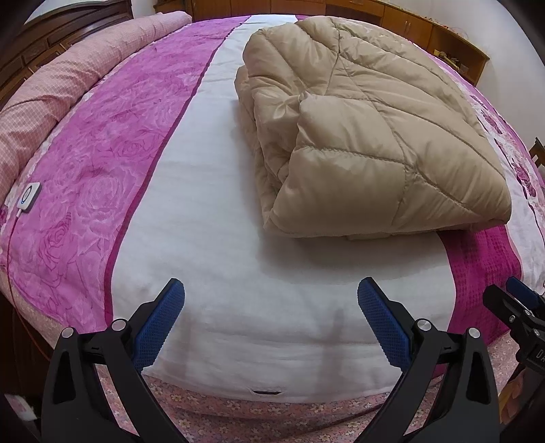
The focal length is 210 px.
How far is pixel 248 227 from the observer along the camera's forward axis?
16.4cm

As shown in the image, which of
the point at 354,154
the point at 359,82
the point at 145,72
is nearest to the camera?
the point at 354,154

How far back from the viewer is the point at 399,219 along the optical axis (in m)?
0.101

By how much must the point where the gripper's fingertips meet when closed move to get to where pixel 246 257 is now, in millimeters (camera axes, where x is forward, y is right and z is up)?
(22, -17, 10)

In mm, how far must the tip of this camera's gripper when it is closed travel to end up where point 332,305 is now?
49

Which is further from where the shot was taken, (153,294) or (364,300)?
(153,294)

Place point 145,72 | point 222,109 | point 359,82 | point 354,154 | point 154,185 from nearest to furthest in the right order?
point 354,154 → point 359,82 → point 154,185 → point 222,109 → point 145,72

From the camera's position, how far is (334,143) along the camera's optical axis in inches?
3.73

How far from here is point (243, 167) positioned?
7.66 inches

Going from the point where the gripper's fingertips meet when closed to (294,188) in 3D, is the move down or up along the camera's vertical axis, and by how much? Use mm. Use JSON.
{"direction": "up", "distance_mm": 52}

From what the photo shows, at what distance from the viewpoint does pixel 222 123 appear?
0.234 metres

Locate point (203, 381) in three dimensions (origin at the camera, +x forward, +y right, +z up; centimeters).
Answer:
(11.2, -4.8, -11.2)

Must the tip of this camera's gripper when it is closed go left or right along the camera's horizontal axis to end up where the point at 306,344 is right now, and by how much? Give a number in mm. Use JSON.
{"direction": "right", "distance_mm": 25}

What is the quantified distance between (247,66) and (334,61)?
7.8 cm

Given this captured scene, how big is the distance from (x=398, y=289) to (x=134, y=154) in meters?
0.307

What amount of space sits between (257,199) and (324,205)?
85mm

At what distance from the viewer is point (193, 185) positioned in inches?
7.29

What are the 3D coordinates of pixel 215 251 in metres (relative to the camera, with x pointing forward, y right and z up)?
(0.155, -0.042, -0.021)

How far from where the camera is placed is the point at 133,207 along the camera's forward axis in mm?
170

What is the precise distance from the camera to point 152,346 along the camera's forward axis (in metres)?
0.066

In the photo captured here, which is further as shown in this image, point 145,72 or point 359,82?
point 145,72

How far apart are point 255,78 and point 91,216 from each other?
21.1 cm

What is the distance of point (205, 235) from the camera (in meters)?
0.161

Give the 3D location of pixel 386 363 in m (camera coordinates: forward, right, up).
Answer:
(0.112, 0.085, -0.103)

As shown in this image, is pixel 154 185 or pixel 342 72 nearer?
pixel 342 72

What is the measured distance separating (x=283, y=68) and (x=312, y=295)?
17.4 cm

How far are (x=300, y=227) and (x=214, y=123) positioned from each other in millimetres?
195
